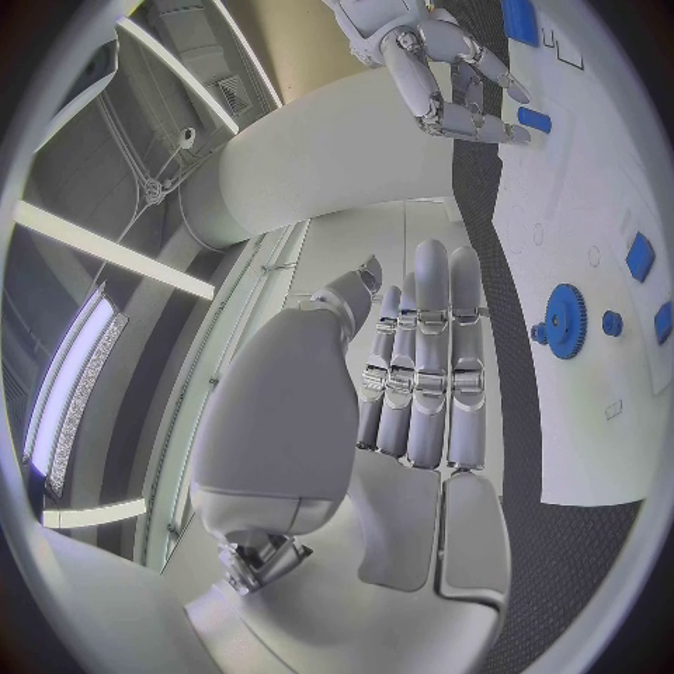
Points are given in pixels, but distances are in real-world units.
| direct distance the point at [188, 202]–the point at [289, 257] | 116 cm |
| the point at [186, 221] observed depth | 131 cm |
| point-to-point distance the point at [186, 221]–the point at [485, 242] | 214 cm |
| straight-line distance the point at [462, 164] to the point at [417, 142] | 51 cm |
